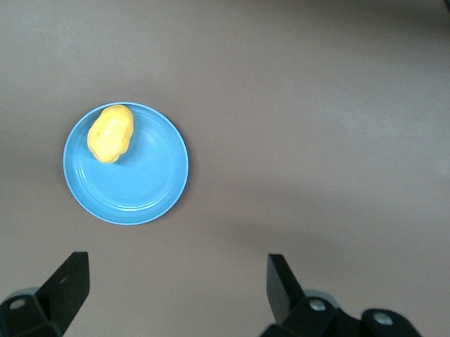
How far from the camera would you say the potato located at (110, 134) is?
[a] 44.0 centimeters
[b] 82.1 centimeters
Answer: [a] 44.0 centimeters
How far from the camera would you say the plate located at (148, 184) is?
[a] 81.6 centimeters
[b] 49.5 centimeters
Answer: [b] 49.5 centimeters
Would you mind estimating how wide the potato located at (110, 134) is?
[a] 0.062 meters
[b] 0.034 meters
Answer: [a] 0.062 meters
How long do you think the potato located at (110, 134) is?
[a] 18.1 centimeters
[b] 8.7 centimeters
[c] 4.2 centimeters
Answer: [b] 8.7 centimeters
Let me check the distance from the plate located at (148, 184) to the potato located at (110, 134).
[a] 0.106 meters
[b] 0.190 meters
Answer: [a] 0.106 meters
